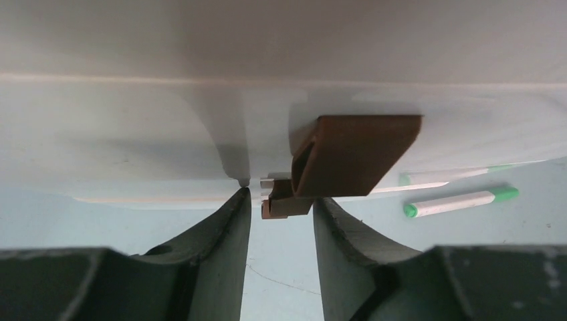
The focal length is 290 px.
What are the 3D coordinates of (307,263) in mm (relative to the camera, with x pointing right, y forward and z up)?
(20, 253, -90)

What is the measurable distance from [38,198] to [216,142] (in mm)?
251

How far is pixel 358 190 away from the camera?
7.4 centimetres

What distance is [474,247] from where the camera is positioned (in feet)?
0.114

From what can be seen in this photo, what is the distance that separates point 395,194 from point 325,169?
0.234 m

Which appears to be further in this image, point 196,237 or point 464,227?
point 464,227

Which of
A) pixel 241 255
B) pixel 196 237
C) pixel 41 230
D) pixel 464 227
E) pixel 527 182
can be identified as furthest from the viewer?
pixel 527 182

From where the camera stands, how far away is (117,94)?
4.5cm

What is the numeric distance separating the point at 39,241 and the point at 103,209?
0.168 ft

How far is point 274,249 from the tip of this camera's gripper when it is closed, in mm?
118

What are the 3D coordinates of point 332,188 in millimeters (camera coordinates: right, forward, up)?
(12, 73, -7)

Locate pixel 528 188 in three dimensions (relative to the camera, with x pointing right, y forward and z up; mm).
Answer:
(257, 301, -29)

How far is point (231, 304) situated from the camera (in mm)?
93

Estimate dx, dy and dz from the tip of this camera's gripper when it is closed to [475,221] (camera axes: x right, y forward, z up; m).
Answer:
(0.191, 0.134, -0.041)

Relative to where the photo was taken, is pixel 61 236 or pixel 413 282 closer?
pixel 413 282

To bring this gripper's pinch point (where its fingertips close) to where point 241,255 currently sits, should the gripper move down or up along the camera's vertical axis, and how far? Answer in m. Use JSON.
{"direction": "down", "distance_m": 0.019}

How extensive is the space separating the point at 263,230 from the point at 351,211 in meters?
0.083

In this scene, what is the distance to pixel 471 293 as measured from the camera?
0.102 feet

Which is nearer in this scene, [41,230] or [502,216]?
[41,230]

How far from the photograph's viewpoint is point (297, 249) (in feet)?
0.834

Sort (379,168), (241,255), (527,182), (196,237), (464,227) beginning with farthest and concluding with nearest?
(527,182) > (464,227) > (241,255) > (196,237) > (379,168)

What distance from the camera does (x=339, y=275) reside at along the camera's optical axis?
0.079 metres

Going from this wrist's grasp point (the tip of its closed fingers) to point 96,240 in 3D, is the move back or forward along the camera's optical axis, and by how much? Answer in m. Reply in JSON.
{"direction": "forward", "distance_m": 0.084}

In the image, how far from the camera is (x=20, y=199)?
0.232 metres

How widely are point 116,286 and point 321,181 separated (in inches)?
1.84

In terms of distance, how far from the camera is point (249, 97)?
0.159 feet
